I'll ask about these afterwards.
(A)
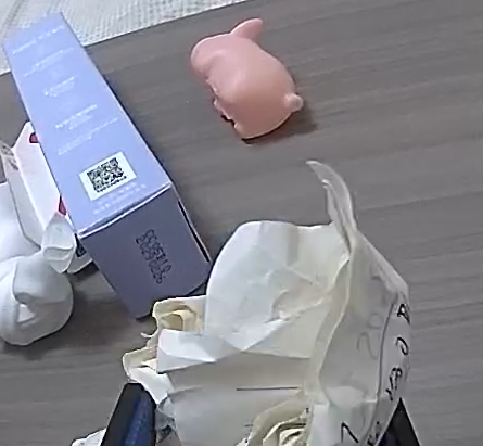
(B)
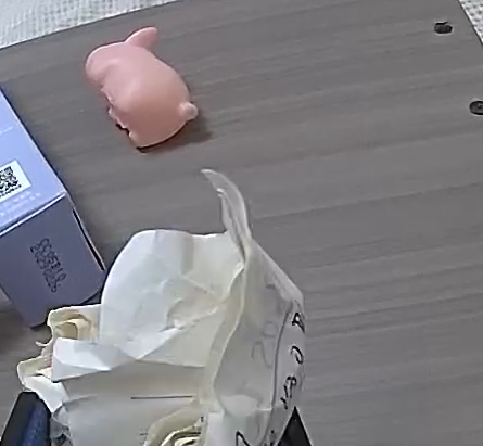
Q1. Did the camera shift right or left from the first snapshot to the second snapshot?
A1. right

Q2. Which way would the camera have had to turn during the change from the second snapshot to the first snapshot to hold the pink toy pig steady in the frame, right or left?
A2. right

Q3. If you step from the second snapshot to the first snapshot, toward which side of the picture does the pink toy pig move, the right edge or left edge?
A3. right edge

